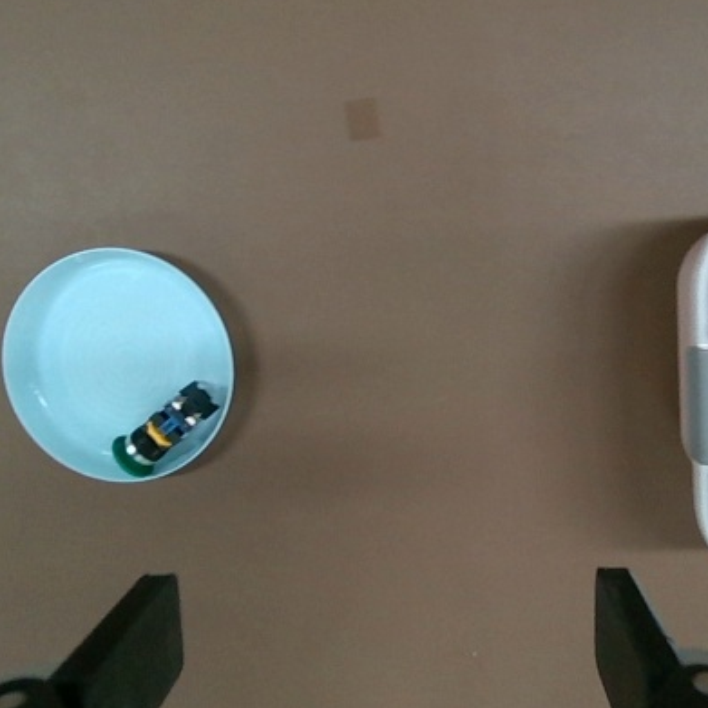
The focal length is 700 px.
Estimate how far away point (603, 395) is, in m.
0.535
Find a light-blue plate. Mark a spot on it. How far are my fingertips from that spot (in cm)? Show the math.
Where the fingertips would meet: pixel (392, 582), depth: about 16.4 cm
Light-blue plate: pixel (111, 332), depth: about 55.5 cm
Ahead = object depth - fingertip depth = 55.5 - 16.4 = 39.1 cm
Right of the fingertips: about -24.8 cm
Down from the fingertips: about -5.0 cm
Total distance = sqrt(ahead^2 + right^2 + down^2) = sqrt(39.1^2 + (-24.8)^2 + (-5.0)^2) = 46.6 cm
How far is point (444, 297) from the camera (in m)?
0.534
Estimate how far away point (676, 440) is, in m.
0.536
